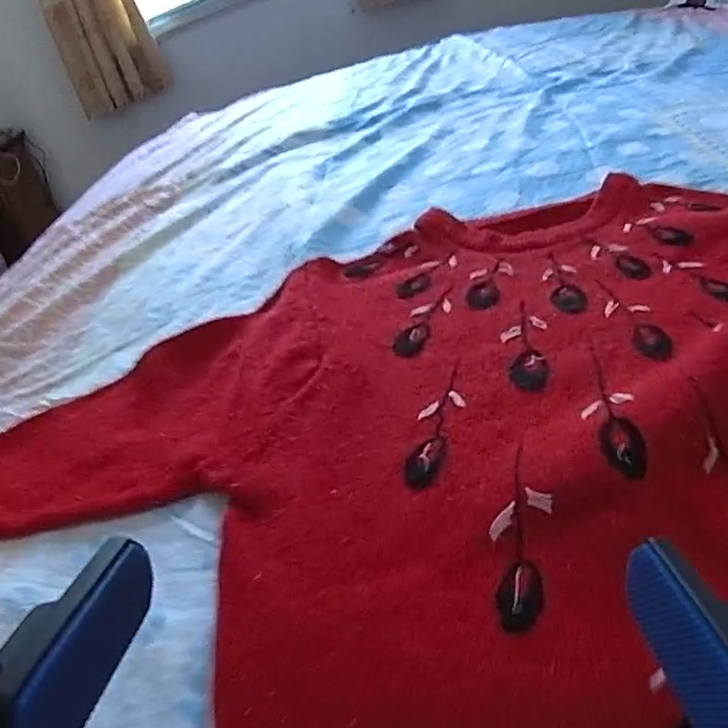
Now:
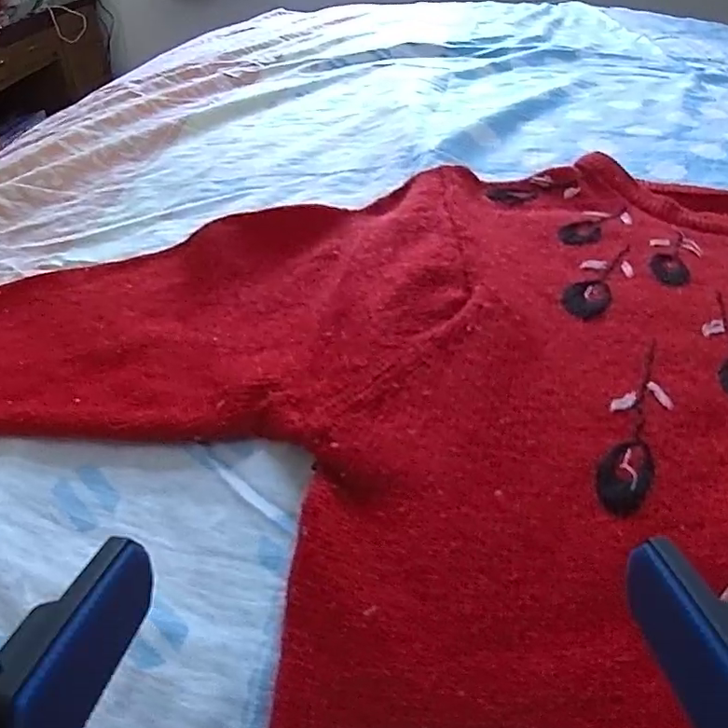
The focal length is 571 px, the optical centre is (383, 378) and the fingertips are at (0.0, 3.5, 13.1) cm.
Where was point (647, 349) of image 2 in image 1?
[452, 366]
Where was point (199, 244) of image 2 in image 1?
[144, 368]
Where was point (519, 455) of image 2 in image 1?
[351, 464]
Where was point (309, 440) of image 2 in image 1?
[222, 486]
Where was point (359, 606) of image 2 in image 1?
[253, 575]
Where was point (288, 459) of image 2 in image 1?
[215, 502]
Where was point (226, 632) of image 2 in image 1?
[188, 613]
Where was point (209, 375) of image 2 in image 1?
[161, 460]
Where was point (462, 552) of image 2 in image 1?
[313, 531]
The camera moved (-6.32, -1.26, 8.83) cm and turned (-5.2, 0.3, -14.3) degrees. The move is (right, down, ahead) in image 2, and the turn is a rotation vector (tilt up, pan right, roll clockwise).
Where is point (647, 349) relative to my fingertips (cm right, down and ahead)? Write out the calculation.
In image 1: (452, 366)
Lens distortion: too large to triangulate
Depth by eye ~ 19.9 cm
Right of the camera ~ 10.0 cm
Down from the camera ~ -1.1 cm
From the fingertips = (right, down, depth) - fingertips = (10.0, -1.1, 19.9) - (0.0, 3.5, 13.1) = (10.0, -4.6, 6.8) cm
Between the fingers? no
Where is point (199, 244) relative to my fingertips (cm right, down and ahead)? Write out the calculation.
In image 1: (144, 368)
Lens distortion: too large to triangulate
Depth by eye ~ 27.6 cm
Right of the camera ~ -9.5 cm
Down from the camera ~ -6.9 cm
From the fingertips = (right, down, depth) - fingertips = (-9.5, -6.9, 27.6) - (0.0, 3.5, 13.1) = (-9.5, -10.4, 14.5) cm
Between the fingers? no
